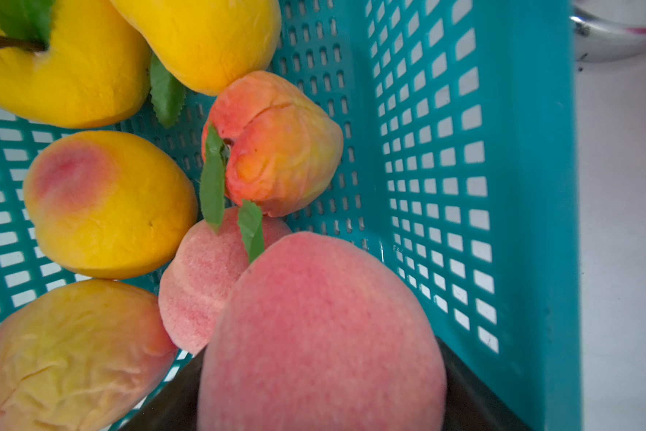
> How should I move — left/right, up/down — so the gripper aims at the teal perforated plastic basket at (421, 43)?
A. 4.1 cm to the right, then 10.2 cm up B. 4.1 cm to the right, then 10.2 cm down C. 4.1 cm to the left, then 10.2 cm up D. 4.1 cm to the left, then 10.2 cm down
A
> find the forward offset of the teal perforated plastic basket at (421, 43) from the fingertips along the approach axis
A. 13.9 cm B. 6.3 cm
B
> Distance between end-effector fingertips and the peach at (322, 355)?
A. 4.0 cm B. 1.4 cm C. 2.4 cm
A
